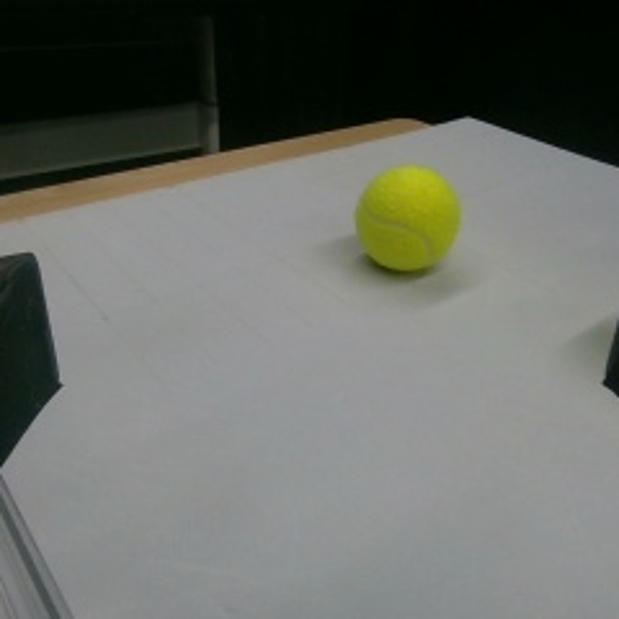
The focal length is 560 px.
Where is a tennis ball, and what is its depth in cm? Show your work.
Position in the image: (408, 205)
Edges: (357, 217), (460, 217)
Span in pixels = 460 - 357 = 103 px
Real span: about 6.4 cm
Distance from the camera = focal length * real span / span in pixels = 560 * 6.4 / 103 = 34.8 cm
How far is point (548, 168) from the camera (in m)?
0.56
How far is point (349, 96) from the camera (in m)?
1.42
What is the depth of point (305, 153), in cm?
58.6
